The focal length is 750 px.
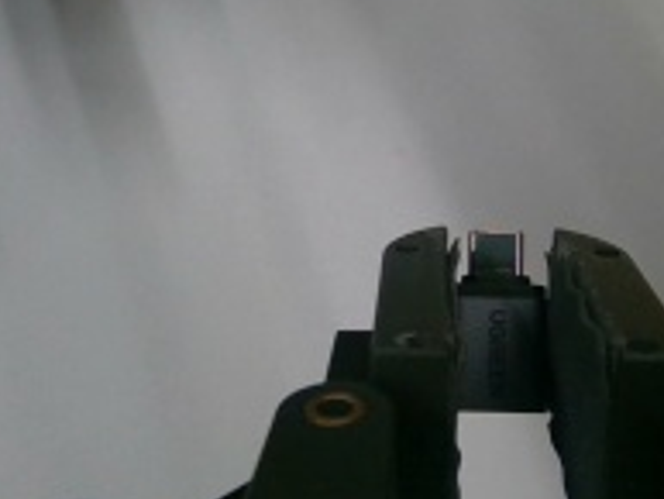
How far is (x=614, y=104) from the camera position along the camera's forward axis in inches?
8.65

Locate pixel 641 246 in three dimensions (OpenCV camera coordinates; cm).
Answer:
(8.8, -0.1, 20.4)

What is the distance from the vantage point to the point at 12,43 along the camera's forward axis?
0.872 feet

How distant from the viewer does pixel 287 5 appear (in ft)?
0.828

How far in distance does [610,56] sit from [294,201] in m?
0.109

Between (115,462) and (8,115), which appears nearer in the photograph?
(115,462)

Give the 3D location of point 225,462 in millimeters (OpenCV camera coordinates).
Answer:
(-28, 57, 207)

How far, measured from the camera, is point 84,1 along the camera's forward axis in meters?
0.266

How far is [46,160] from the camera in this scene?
9.79 inches

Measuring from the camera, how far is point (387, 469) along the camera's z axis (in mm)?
61

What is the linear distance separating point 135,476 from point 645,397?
170 millimetres

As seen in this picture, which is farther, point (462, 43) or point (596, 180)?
point (462, 43)

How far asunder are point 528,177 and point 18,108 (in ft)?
0.544

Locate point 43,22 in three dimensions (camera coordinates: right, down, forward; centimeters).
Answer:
(-9.7, -7.8, 26.7)

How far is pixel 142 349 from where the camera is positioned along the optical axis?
8.74 inches

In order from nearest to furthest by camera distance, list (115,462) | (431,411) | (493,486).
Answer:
1. (431,411)
2. (493,486)
3. (115,462)

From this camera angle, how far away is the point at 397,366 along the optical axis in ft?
0.243

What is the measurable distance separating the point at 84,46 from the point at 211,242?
8.7 centimetres

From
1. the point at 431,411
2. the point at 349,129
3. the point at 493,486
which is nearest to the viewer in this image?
the point at 431,411

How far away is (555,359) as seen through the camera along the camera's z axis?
89 mm

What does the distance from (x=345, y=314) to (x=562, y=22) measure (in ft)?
0.382

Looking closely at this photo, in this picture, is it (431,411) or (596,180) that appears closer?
(431,411)

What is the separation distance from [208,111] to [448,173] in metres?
0.080
